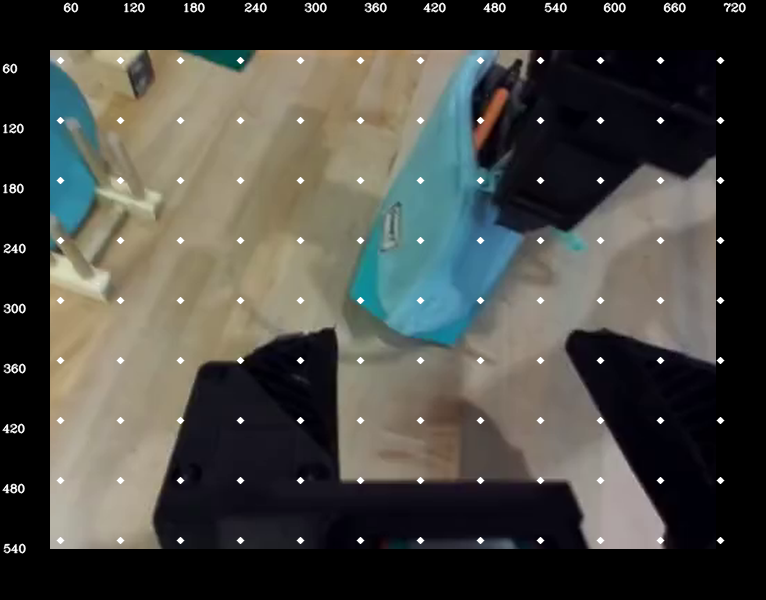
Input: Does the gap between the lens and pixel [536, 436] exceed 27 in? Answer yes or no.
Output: no
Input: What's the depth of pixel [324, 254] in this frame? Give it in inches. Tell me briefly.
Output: I'd say 14.1 in.
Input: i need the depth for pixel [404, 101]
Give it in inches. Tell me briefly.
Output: It's roughly 17.4 in from the lens.
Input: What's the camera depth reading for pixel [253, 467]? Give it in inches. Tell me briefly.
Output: That's 4.1 in.
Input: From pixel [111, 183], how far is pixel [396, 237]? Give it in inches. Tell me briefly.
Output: That's roughly 7.9 in.
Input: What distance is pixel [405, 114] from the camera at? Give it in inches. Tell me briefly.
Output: It's about 17.1 in away.
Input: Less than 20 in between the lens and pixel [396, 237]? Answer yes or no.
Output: yes
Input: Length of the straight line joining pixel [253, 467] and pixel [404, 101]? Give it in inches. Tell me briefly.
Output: Estimated: 15.7 in.
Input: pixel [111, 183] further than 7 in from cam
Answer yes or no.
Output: yes
